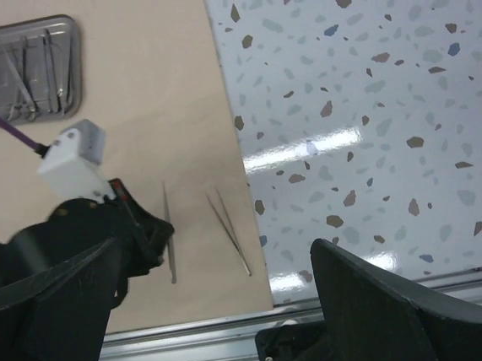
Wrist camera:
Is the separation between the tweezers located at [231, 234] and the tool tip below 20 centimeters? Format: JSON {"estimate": false}
